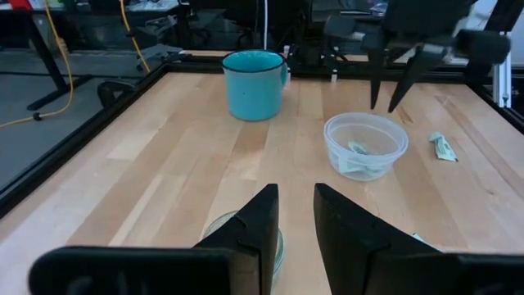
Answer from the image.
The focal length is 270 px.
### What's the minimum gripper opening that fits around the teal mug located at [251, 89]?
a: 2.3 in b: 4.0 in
b: 4.0 in

